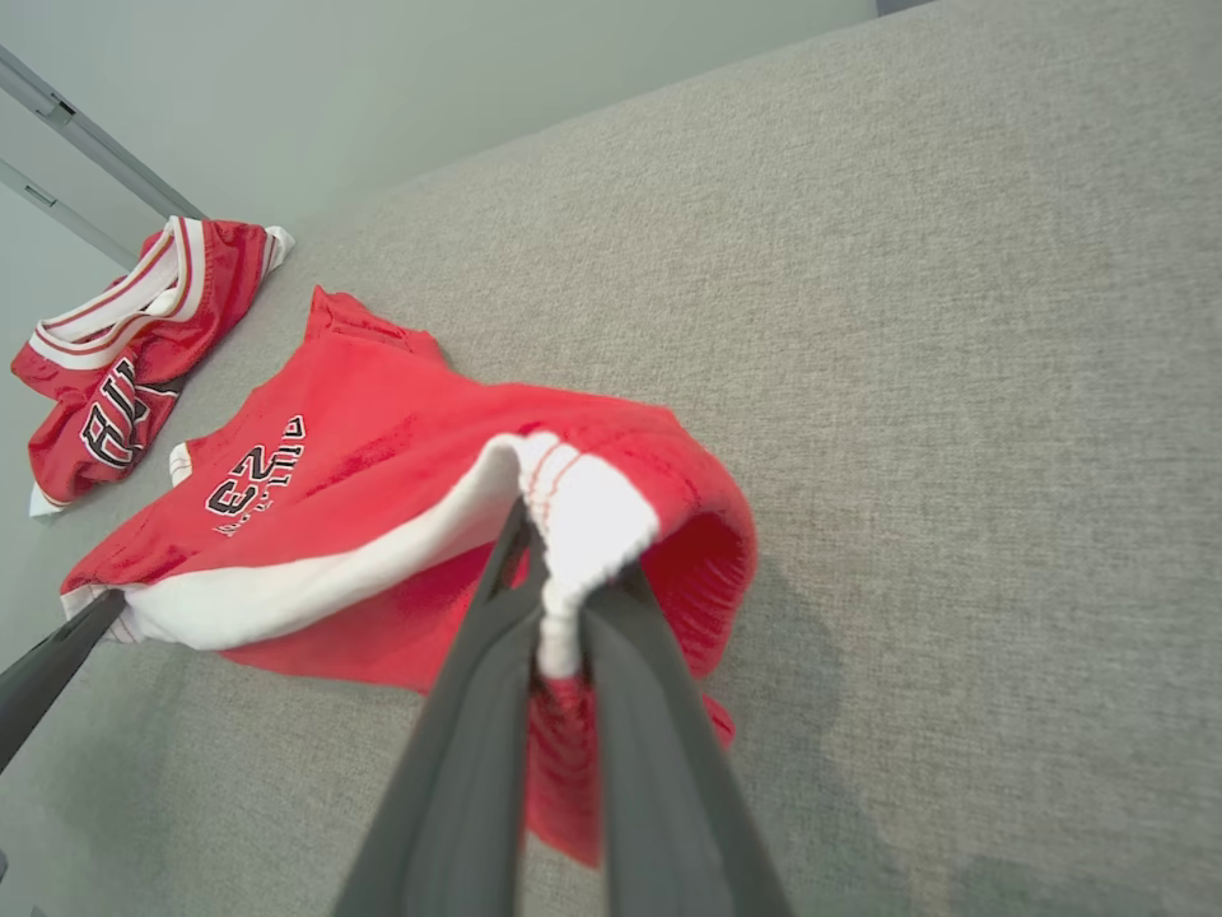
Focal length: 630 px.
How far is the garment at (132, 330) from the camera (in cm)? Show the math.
Real size ≈ 21.3 cm
Edge pixels: (32, 469), (212, 221)
Size in pixels = sqrt((212 - 32)^2 + (469 - 221)^2) = 306 px
Distance = focal length * real size / size in pixels = 630 * 21.3 / 306 = 43.9 cm
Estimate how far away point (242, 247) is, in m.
0.426
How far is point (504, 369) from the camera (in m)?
0.254
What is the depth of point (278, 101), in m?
0.716
